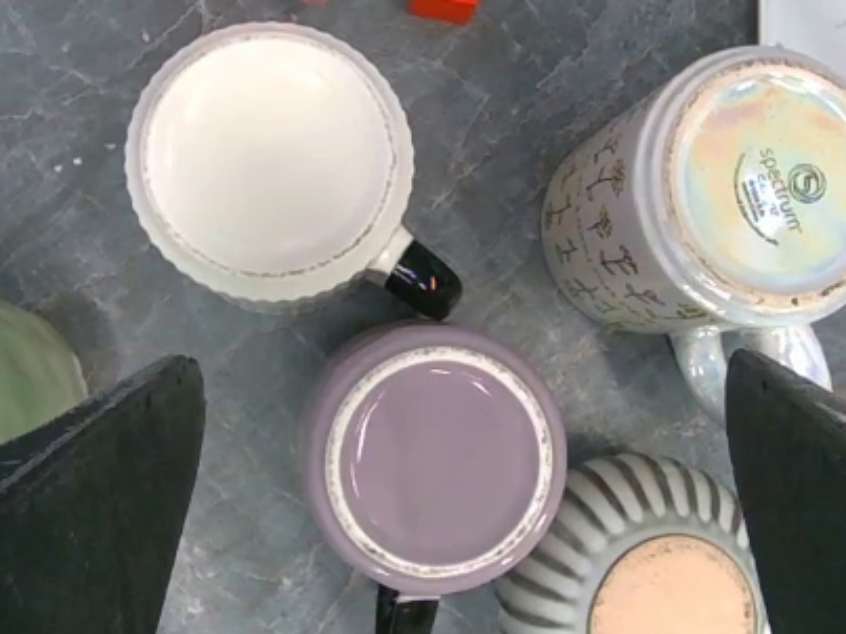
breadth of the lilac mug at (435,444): 3.1 in.
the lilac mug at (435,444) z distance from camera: 11.0 in.
